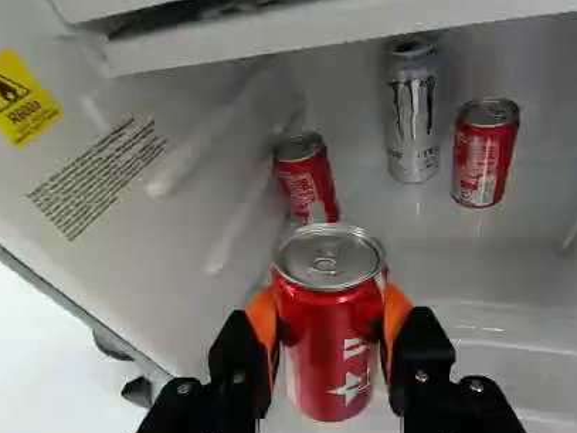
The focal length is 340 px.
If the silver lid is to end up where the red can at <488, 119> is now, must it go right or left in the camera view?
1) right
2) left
1
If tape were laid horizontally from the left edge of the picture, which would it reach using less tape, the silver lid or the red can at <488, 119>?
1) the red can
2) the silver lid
2
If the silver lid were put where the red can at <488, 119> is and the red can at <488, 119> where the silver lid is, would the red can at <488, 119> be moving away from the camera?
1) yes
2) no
2
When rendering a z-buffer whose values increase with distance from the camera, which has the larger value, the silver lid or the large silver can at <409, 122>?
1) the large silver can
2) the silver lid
1
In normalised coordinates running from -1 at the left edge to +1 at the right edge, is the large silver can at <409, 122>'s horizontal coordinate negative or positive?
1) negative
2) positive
2
